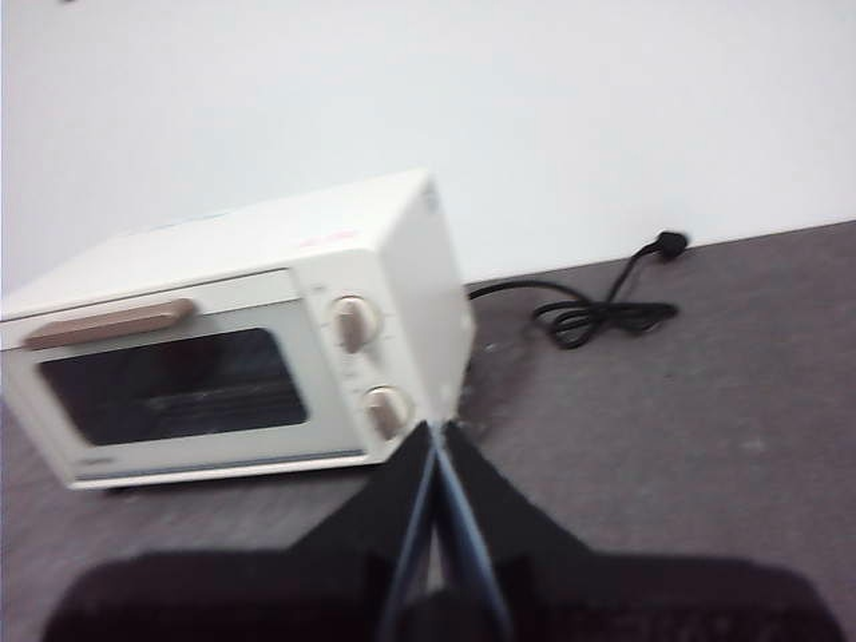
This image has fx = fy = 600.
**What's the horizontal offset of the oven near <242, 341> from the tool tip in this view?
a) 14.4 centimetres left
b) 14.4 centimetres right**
a

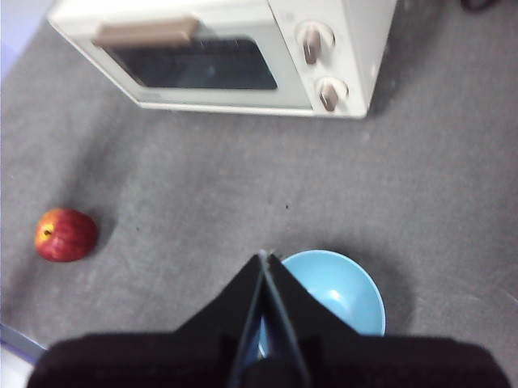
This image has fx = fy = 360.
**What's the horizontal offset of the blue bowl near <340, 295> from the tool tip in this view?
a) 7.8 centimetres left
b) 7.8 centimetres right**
b

